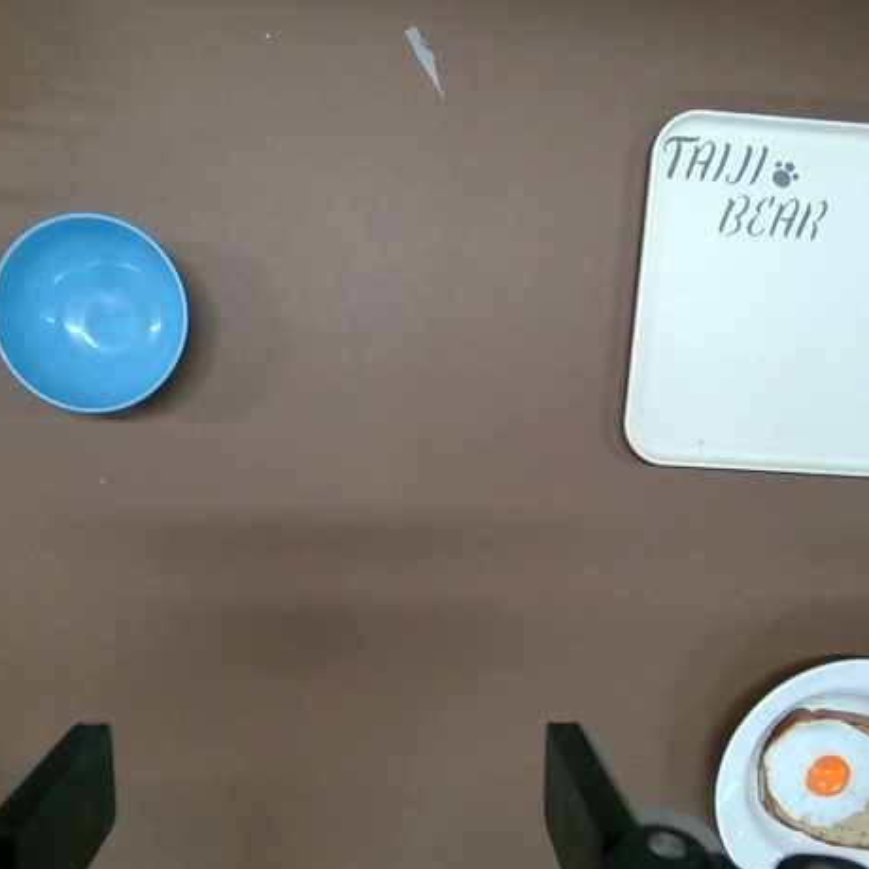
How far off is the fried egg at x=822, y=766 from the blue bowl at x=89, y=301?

about 0.674 metres

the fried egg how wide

about 0.089 metres

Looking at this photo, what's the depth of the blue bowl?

about 0.534 metres

